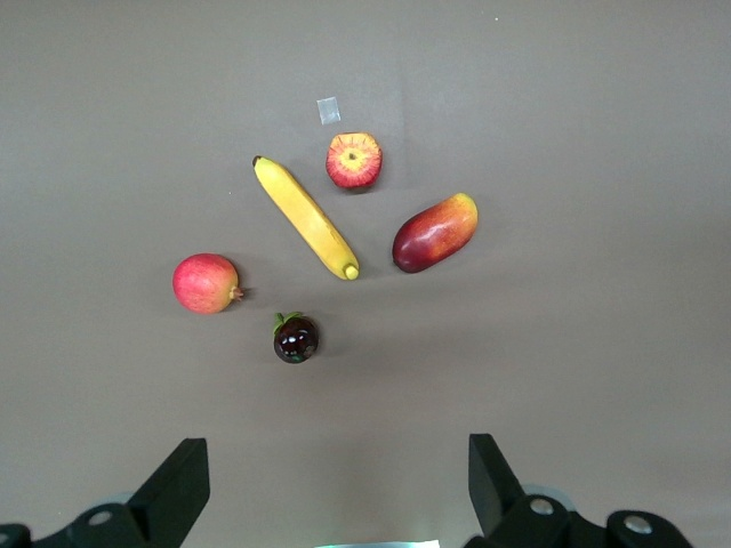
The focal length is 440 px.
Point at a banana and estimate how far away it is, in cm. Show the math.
Position in the image: (305, 218)
Edges: (258, 157), (355, 277)
Size in pixels = √((355 - 258)² + (277 - 157)²) = 154 px
Physical size ≈ 18.9 cm
Distance from the camera = focal length × physical size / size in pixels = 440 × 18.9 / 154 = 54.0 cm
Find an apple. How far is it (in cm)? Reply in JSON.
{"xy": [355, 160], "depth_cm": 50.7}
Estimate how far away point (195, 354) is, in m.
0.63
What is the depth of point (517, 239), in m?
0.58
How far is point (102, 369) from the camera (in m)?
0.63
